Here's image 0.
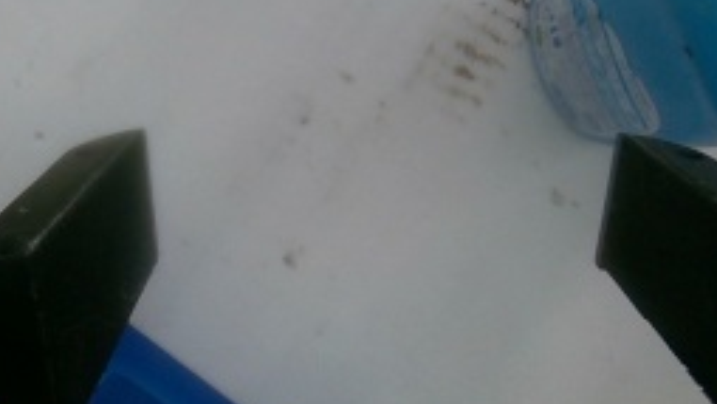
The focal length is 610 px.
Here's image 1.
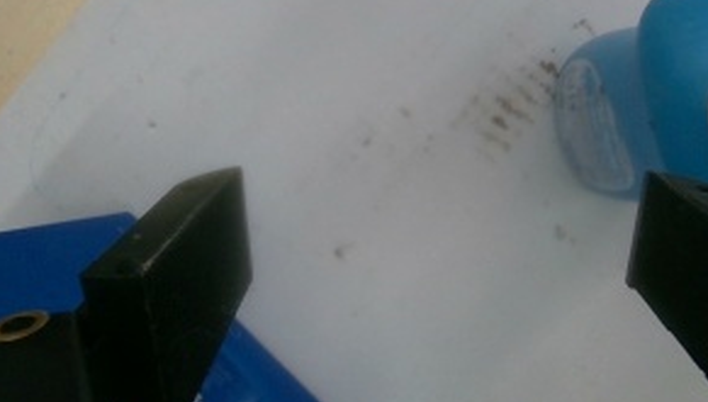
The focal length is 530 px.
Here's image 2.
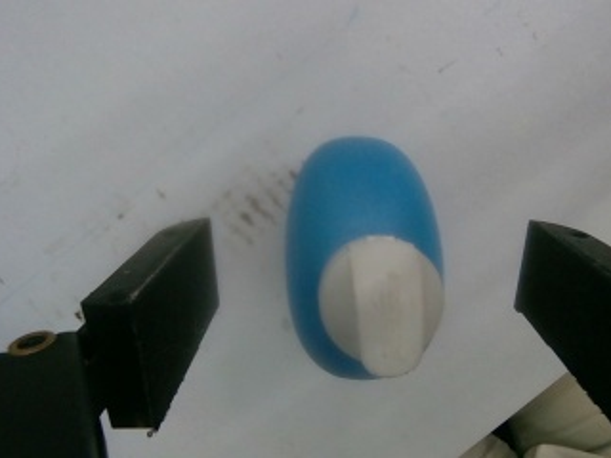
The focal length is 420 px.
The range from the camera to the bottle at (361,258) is 104 millimetres.
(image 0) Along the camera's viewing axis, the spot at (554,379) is 342 millimetres out.
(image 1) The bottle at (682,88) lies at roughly 161 millimetres from the camera.
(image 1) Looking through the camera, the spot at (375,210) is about 350 millimetres away.
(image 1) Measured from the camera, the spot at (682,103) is 161 millimetres away.
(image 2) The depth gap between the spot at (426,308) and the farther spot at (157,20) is 183 millimetres.
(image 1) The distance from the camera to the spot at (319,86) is 348 millimetres.
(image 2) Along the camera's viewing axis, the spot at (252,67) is 287 millimetres out.
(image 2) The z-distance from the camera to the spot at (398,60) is 288 millimetres.
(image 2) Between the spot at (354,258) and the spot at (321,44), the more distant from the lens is the spot at (321,44).
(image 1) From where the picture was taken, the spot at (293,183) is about 358 millimetres away.
